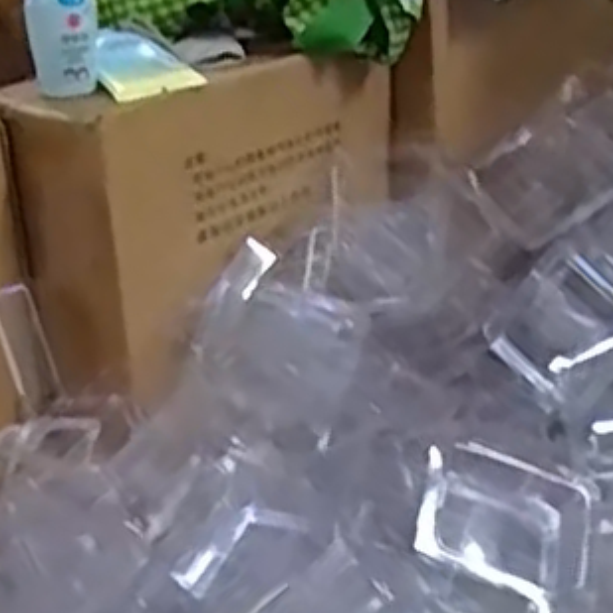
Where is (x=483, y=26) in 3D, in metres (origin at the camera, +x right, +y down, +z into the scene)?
(0.121, -0.192, 0.845)

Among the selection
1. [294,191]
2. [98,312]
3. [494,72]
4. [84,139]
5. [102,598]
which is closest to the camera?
[102,598]

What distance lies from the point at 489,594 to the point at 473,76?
39.9 cm

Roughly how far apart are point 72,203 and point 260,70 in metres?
0.146

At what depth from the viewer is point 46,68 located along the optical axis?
0.690 m

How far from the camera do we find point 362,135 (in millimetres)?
827

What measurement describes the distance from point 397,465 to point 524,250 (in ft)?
0.739

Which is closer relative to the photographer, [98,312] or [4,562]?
[4,562]

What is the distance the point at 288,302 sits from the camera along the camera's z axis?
0.740 m

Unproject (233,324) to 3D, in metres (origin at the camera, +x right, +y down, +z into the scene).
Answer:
(-0.041, 0.010, 0.675)

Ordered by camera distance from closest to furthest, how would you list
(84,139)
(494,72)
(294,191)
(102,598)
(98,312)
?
1. (102,598)
2. (84,139)
3. (98,312)
4. (294,191)
5. (494,72)

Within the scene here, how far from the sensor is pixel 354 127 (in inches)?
32.24

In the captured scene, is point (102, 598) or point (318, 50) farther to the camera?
point (318, 50)

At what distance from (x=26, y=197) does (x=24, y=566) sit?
0.223 meters

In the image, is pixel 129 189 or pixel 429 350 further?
pixel 429 350

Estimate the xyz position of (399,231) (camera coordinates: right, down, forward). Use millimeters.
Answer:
(57, -46, 747)

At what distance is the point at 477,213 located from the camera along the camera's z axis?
30.15 inches

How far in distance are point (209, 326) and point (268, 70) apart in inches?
6.84

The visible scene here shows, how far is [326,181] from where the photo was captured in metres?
0.804

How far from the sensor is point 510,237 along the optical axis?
78.0 cm

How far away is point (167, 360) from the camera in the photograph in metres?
0.693

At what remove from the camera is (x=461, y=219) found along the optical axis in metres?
0.758

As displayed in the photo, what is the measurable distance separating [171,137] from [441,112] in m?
0.248
